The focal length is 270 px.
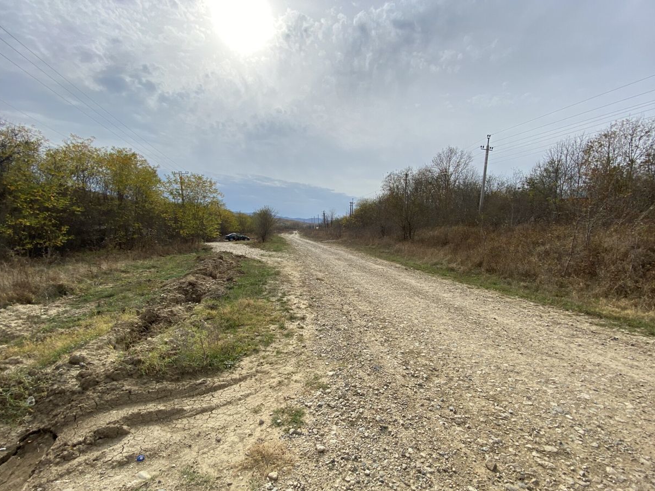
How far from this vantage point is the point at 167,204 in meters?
27.6

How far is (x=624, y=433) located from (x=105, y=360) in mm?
6718

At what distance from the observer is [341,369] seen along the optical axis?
171 inches

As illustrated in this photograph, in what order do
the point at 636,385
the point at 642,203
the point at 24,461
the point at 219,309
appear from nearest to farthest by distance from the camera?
1. the point at 24,461
2. the point at 636,385
3. the point at 219,309
4. the point at 642,203

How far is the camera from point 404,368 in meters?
4.29

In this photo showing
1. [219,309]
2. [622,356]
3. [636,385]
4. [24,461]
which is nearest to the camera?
[24,461]

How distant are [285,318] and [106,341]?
339 cm

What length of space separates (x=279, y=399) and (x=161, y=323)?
4.00 metres

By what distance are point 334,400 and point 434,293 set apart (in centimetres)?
672

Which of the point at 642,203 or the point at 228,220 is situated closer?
the point at 642,203

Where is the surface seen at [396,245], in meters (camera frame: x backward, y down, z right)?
(-26.14, 0.04, 6.60)

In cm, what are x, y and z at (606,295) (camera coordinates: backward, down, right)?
(-829, 156, 868)

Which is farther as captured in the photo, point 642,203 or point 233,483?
point 642,203

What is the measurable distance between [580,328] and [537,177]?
22539 mm

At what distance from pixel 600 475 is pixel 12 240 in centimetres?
2355

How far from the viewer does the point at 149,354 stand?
4.33 metres

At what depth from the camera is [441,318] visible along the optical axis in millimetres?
6640

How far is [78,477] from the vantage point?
263 cm

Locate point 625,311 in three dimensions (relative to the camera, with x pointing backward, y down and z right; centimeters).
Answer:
(-692, 173, 774)

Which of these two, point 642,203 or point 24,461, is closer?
point 24,461

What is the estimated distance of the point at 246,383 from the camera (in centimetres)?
407

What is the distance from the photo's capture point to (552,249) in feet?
38.7

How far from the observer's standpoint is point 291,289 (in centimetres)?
985
